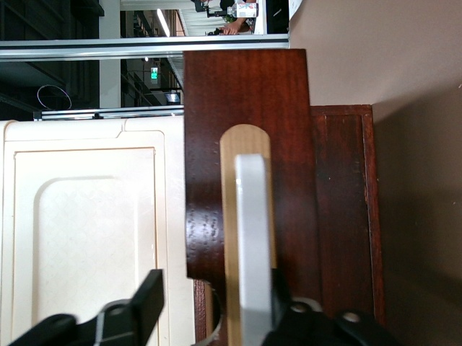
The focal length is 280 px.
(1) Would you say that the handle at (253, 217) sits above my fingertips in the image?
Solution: Yes.
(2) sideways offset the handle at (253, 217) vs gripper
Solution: About 2.1 cm to the right, I think.
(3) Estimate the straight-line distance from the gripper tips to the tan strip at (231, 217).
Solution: The fingertips are 3.5 cm from the tan strip at (231, 217).
